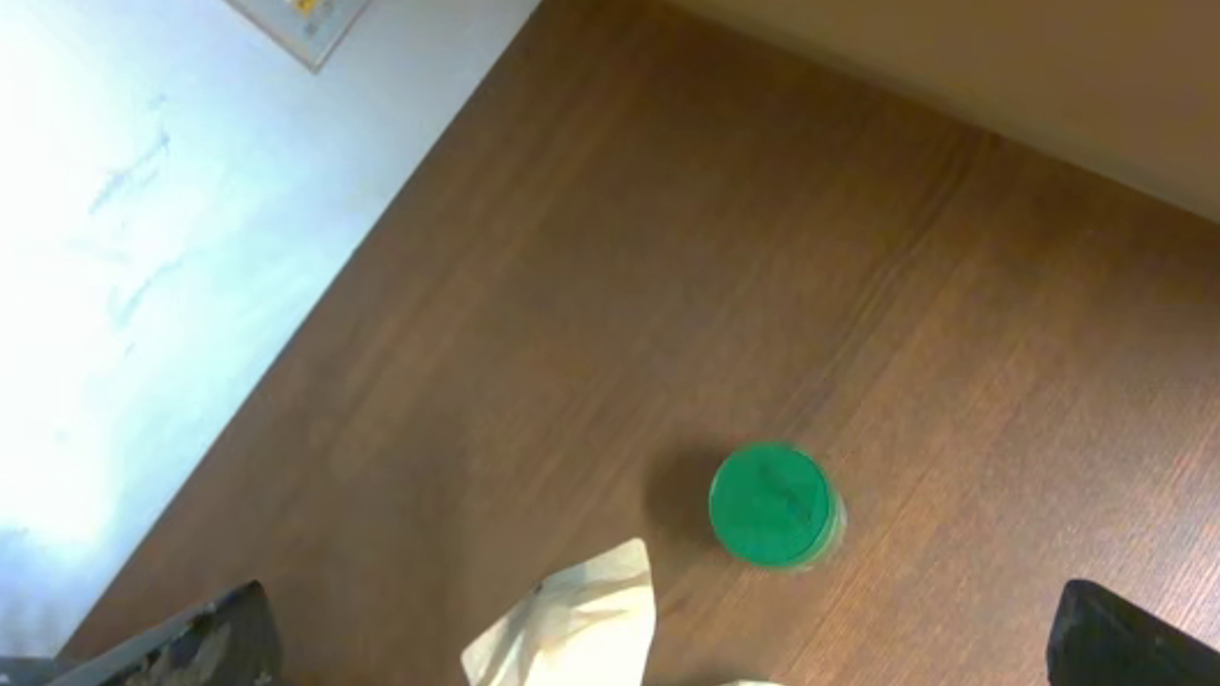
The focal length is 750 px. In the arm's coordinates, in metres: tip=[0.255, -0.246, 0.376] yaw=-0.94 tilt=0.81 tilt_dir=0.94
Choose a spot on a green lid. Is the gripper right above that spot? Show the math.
Green lid: at (772, 500)
Spot straight below the gripper: (869, 610)
Error right in the image ≈ -0.041 m
Error up in the image ≈ 0.056 m
Image right, in the arm's axes = (cos(yaw), sin(yaw)) = (cos(-0.94), sin(-0.94)) = (0.590, -0.808)
Image up, in the arm's axes = (-sin(yaw), cos(yaw)) = (0.808, 0.590)
Move = error right * image right + error up * image up = -0.041 * (0.590, -0.808) + 0.056 * (0.808, 0.590) = (0.021, 0.066) m
New position = tip + move = (0.255, -0.246) + (0.021, 0.066) = (0.276, -0.180) m
Distance to move = sqrt(0.021^2 + 0.066^2) = 0.069 m
Lined up (within 0.02 m)? 0.069 >= 0.02, so no
